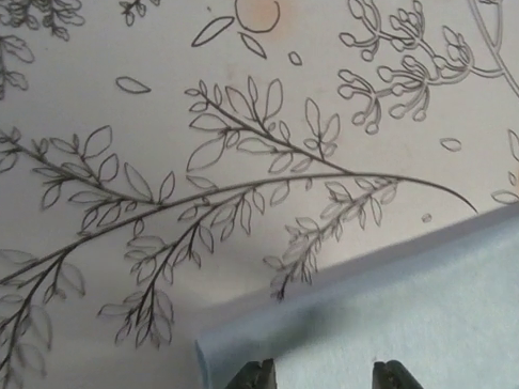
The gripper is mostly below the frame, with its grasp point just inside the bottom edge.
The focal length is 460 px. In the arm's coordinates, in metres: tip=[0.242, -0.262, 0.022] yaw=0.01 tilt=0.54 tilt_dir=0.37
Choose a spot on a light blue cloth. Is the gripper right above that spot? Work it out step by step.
Light blue cloth: pixel (487, 310)
Spot straight below the gripper: (292, 352)
Error right in the image ≈ 0.064 m
Error up in the image ≈ -0.005 m (as if seen from straight overhead; perspective puts the point's pixel above the landing spot)
Image right, in the arm's axes = (cos(yaw), sin(yaw)) = (cos(0.01), sin(0.01)) = (1.000, 0.010)
Image up, in the arm's axes = (-sin(yaw), cos(yaw)) = (-0.010, 1.000)
Move = error right * image right + error up * image up = 0.064 * (1.000, 0.010) + (-0.005) * (-0.010, 1.000) = (0.064, -0.004) m
New position = tip + move = (0.242, -0.262) + (0.064, -0.004) = (0.306, -0.266) m
Length of the move = sqrt(0.064^2 + (-0.004)^2) = 0.064 m
Lined up (within 0.02 m)? 0.064 >= 0.02, so no
